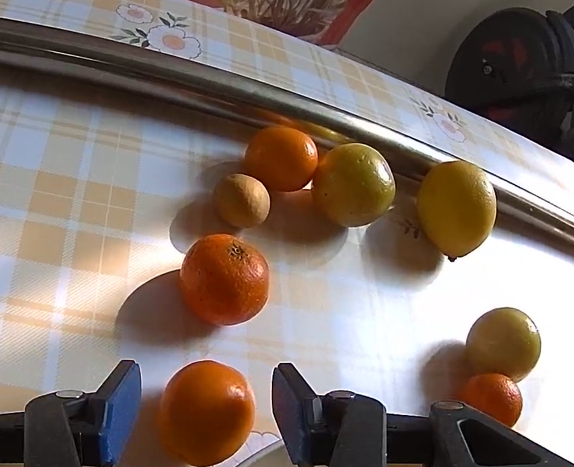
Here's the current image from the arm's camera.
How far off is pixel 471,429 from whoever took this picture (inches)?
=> 3.5 inches
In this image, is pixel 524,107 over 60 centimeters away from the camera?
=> Yes
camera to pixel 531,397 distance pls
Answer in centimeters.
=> 29.9 centimeters
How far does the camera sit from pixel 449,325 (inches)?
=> 11.5 inches
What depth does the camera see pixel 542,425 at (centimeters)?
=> 29.1 centimeters
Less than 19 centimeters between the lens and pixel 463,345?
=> No
